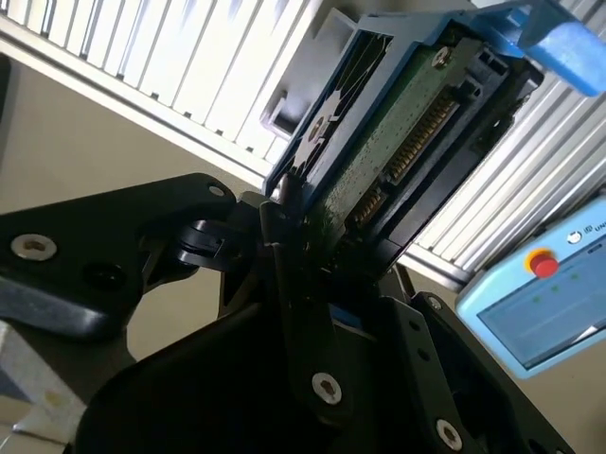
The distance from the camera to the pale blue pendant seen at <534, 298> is 513 mm.
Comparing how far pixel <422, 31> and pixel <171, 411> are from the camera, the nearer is pixel <171, 411>.
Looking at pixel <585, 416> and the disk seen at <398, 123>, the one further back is pixel <585, 416>.
